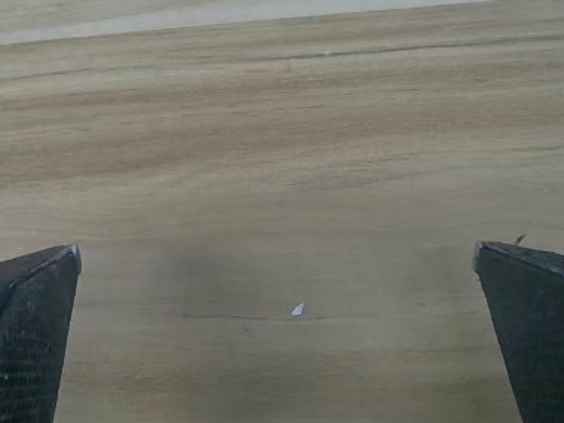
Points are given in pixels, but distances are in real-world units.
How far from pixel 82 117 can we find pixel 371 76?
8.2 cm

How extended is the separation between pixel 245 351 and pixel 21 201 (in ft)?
0.24

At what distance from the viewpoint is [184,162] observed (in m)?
0.15

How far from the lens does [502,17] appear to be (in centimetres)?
17.6

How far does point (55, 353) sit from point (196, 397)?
3.8cm

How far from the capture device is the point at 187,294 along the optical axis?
0.13 m

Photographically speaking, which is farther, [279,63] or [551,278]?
[279,63]

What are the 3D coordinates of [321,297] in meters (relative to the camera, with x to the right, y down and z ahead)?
(0.008, 0.018, 0.128)

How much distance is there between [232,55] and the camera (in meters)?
0.17

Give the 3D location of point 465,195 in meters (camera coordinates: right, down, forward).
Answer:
(0.043, -0.004, 0.143)

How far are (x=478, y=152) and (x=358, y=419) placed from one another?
0.07 m

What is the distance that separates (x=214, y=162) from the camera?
15.1 cm

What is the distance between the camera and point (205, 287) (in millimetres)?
130

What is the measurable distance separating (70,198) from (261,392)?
0.07m

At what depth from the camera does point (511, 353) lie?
94 mm

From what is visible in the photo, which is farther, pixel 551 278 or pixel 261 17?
pixel 261 17

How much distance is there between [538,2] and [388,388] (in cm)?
12.7

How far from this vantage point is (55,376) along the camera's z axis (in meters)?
0.09

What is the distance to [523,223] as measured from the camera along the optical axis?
0.14 m

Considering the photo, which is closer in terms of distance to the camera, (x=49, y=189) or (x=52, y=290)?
(x=52, y=290)

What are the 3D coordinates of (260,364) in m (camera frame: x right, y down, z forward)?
(-0.005, 0.031, 0.119)
